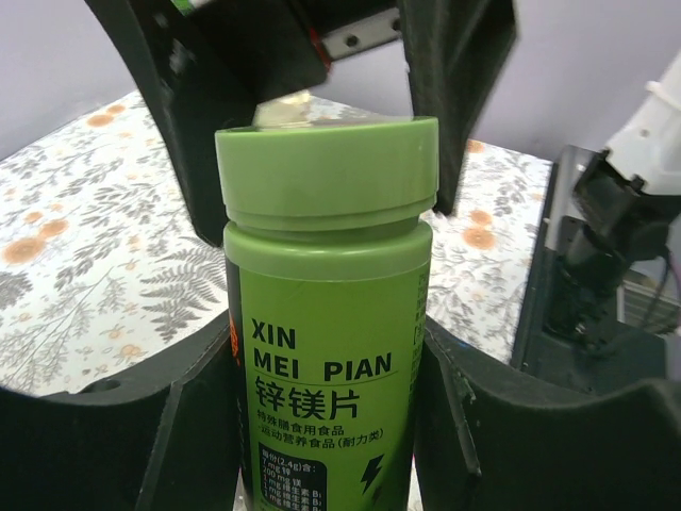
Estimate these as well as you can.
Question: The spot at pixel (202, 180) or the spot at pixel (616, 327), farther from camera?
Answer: the spot at pixel (616, 327)

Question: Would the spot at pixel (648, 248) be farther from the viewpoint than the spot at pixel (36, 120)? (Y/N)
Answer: N

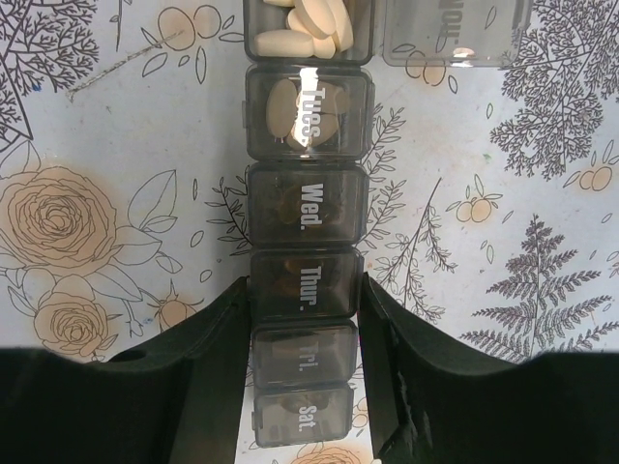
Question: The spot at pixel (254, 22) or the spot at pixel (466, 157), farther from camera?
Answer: the spot at pixel (466, 157)

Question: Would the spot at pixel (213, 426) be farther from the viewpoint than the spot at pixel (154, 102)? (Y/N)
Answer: N

